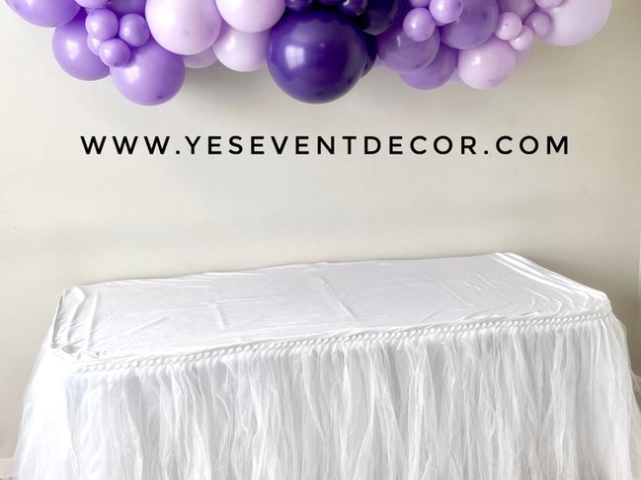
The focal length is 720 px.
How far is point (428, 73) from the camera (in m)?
2.02
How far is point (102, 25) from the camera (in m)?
1.68
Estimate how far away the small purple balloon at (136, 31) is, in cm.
170.5
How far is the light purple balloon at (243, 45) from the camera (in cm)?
180.7
